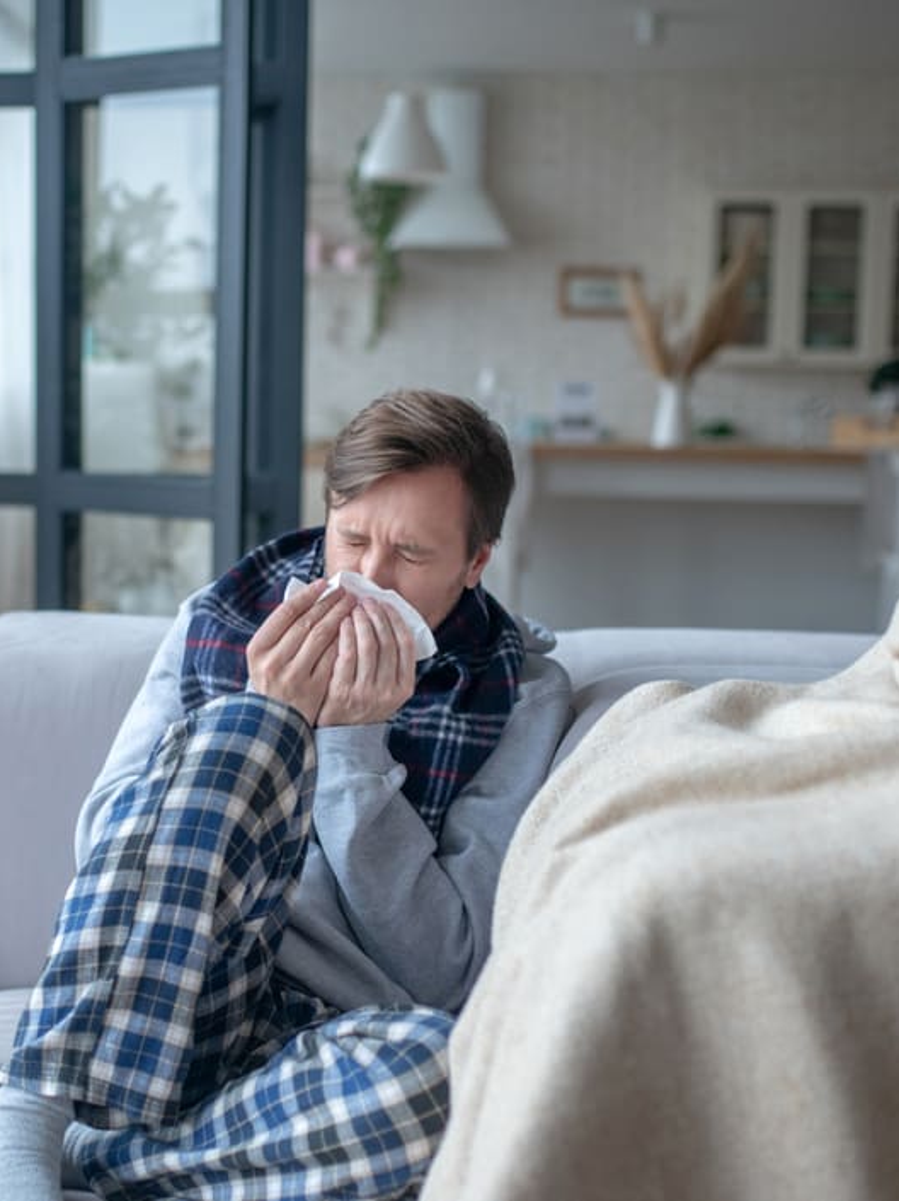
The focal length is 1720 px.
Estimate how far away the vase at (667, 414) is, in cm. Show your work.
Endpoints: (676, 381), (667, 448)
Physical size ~ 22.5 cm
Size in pixels = sqrt((676 - 667)**2 + (448 - 381)**2) = 68 px
Distance from the camera = focal length * physical size / size in pixels = 1720 * 22.5 / 68 = 569.1 cm
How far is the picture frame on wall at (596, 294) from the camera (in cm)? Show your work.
Endpoints: (557, 274), (635, 274)
Physical size ~ 35.4 cm
Size in pixels = 635 - 557 = 78 px
Distance from the camera = focal length * physical size / size in pixels = 1720 * 35.4 / 78 = 780.6 cm
